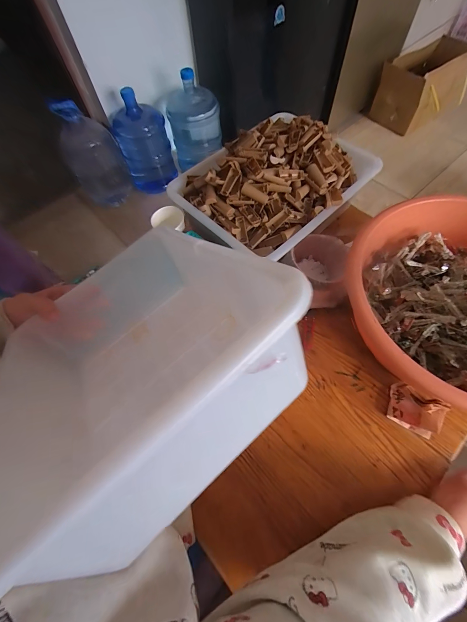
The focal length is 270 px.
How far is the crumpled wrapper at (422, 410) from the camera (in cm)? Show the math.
Opposite edges: (389, 397), (443, 424)
True size: about 9.7 cm
Size in the image = sqrt((443 - 389)^2 + (424 - 397)^2) = 60 px
Distance from the camera = focal length * true size / size in the image = 270 * 9.7 / 60 = 43.6 cm
